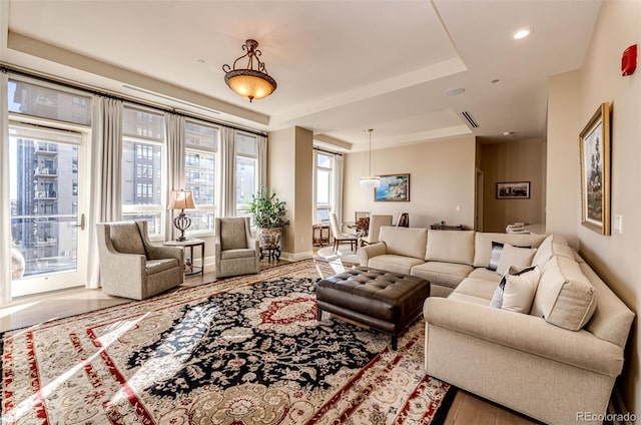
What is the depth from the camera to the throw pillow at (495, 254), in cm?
332.8
